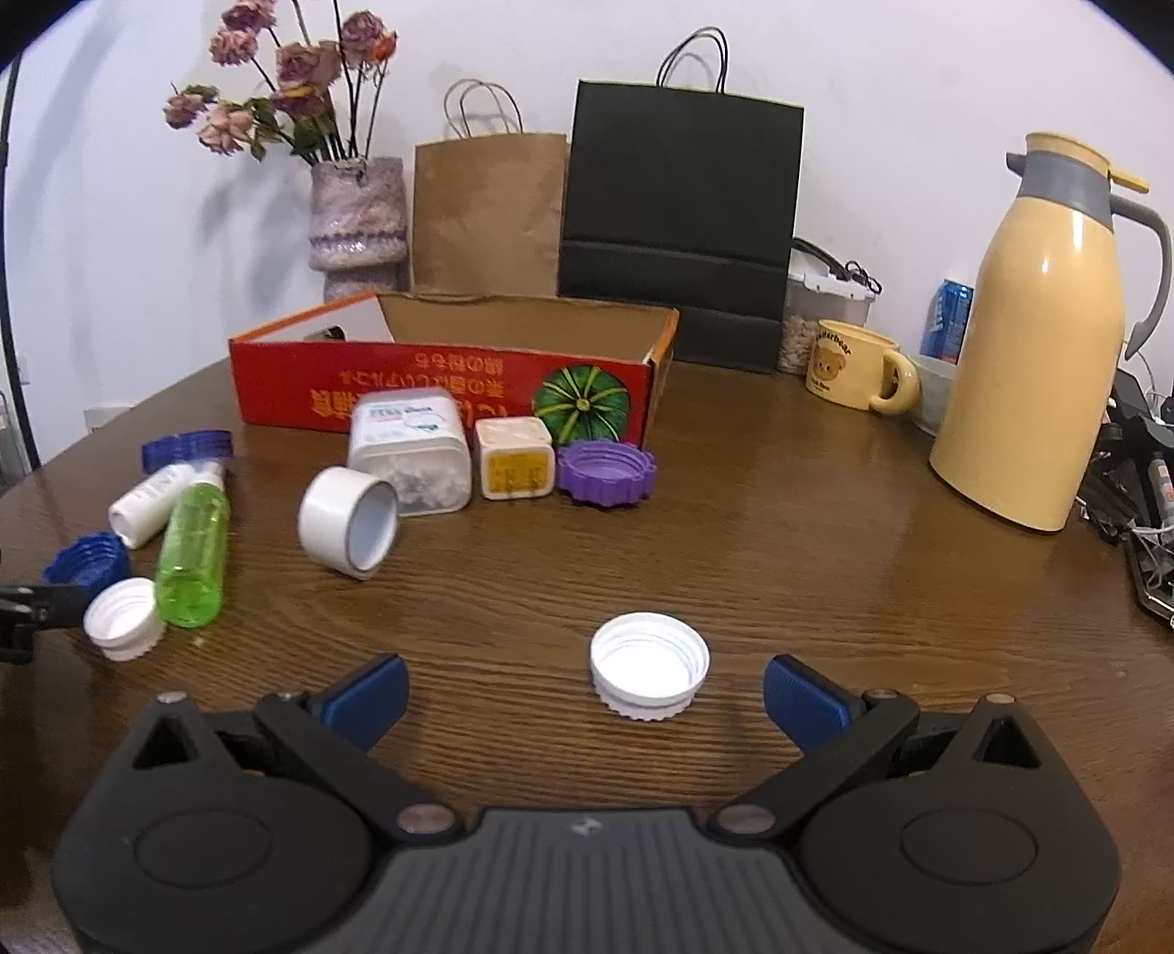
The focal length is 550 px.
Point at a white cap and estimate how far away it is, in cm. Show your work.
Pixel: (650, 664)
Edge pixels: (591, 666), (708, 666)
Apparent size = 708 - 591 = 117 px
Physical size: about 4.0 cm
Distance = focal length * physical size / apparent size = 550 * 4.0 / 117 = 18.8 cm
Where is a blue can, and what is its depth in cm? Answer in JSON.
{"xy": [952, 303], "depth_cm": 56.0}
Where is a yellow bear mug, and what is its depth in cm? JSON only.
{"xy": [853, 362], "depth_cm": 49.0}
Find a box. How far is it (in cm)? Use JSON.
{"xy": [585, 365], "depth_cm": 30.1}
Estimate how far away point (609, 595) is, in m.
0.234
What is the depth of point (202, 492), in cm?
22.6
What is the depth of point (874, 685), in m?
0.194
